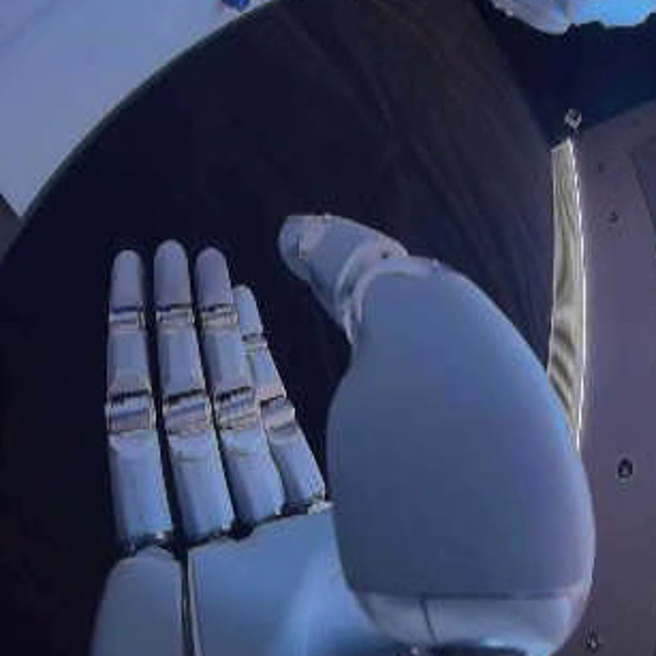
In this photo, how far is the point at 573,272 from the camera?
5.131 ft

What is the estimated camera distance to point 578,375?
1322 millimetres

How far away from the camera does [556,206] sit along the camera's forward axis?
6.034ft

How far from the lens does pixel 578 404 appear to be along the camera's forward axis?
1.260 meters

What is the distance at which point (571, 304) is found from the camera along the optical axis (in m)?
1.506
